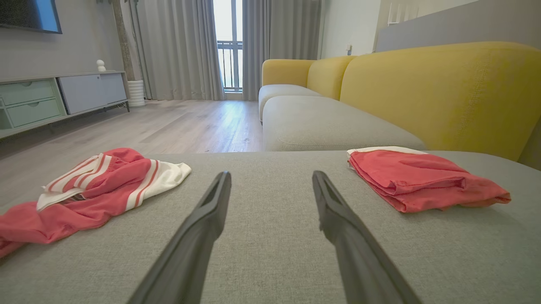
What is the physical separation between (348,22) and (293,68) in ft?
2.59

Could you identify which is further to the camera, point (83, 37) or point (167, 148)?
point (83, 37)

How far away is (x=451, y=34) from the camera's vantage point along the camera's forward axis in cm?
99.6

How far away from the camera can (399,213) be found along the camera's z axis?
0.28 meters

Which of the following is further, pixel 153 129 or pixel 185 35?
pixel 185 35

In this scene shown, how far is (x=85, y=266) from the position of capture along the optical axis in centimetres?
20.4

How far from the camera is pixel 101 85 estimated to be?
2145 millimetres

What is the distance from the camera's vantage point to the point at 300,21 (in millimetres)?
3319

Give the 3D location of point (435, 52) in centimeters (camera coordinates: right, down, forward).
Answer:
(65.0, -42.9, 78.1)

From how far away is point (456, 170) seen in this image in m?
0.32

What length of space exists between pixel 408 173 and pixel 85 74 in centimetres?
271.0

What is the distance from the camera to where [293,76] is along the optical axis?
9.024ft

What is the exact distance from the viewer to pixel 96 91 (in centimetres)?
208.9

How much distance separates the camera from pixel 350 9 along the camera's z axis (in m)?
2.17

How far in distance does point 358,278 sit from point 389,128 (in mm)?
884

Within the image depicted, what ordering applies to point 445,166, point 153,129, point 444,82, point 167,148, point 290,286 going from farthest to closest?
point 153,129
point 167,148
point 444,82
point 445,166
point 290,286

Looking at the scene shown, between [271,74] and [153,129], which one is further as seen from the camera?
[271,74]

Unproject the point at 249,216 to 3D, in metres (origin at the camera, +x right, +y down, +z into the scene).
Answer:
(-0.027, 0.073, 0.269)

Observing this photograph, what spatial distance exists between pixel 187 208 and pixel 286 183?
15.3 cm

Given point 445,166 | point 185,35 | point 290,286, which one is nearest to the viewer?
point 290,286

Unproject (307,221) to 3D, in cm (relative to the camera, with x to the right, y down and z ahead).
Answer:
(4.7, 7.7, 26.2)

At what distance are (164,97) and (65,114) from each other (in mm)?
2066

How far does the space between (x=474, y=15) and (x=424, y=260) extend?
1.26 m
